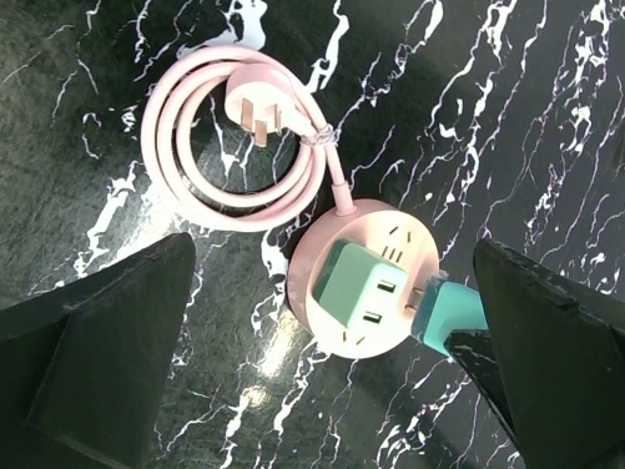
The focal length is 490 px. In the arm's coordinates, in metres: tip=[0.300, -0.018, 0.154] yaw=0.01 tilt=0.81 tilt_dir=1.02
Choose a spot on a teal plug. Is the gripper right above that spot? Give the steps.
Teal plug: pixel (359, 286)
Where the gripper would land: (210, 174)
Gap right in the picture ≈ 0.066 m
Gap up in the picture ≈ -0.060 m
Picture right, in the arm's axes = (cos(yaw), sin(yaw)) = (cos(0.01), sin(0.01)) = (1.000, 0.010)
Picture up, in the arm's axes = (-sin(yaw), cos(yaw)) = (-0.010, 1.000)
Move = gap right * picture right + gap up * picture up = 0.066 * (1.000, 0.010) + (-0.060) * (-0.010, 1.000) = (0.067, -0.059) m
New position = tip + move = (0.300, -0.018) + (0.067, -0.059) = (0.367, -0.077) m
Length of the move = sqrt(0.067^2 + (-0.059)^2) = 0.089 m
Lined up (within 0.02 m)? 0.089 >= 0.02, so no
